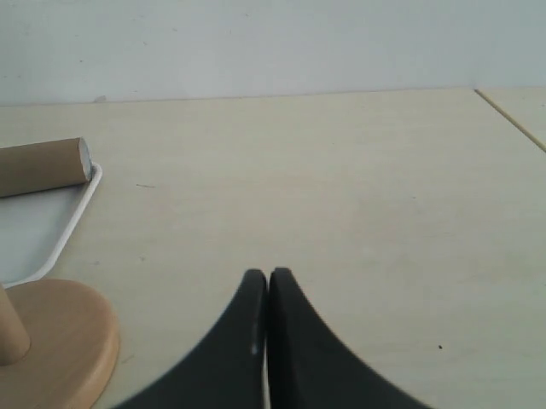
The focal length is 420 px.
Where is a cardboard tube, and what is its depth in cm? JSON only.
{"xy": [55, 164], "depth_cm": 43.7}
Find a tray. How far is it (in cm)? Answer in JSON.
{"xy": [38, 221], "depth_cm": 41.6}
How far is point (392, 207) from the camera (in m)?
0.42
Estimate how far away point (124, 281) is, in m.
0.35
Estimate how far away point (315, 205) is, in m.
0.43
